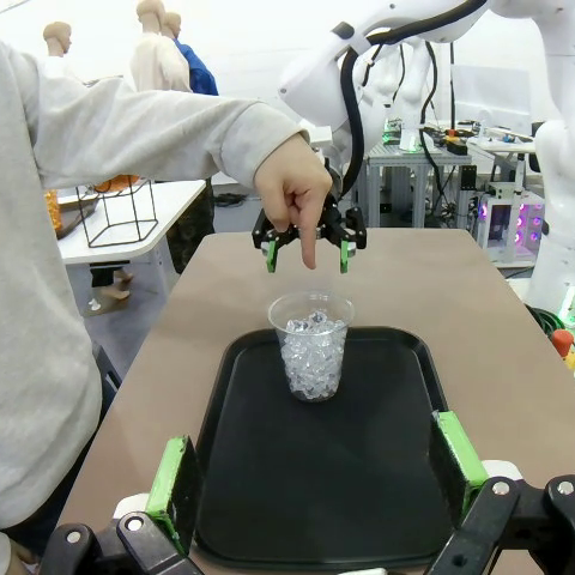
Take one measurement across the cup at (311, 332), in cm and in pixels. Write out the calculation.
Actual size: about 12.5 cm
Endpoints: (311, 291), (311, 401)
Size in the image = 401 - 291 = 110 px
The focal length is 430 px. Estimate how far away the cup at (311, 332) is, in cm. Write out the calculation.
Depth = focal length * actual size / size in the image = 430 * 12.5 / 110 = 48.9 cm
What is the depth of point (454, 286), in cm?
71.4
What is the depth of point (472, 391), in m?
0.50
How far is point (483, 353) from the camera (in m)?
0.56
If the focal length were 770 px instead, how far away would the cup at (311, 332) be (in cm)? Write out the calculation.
Depth = focal length * actual size / size in the image = 770 * 12.5 / 110 = 87.5 cm
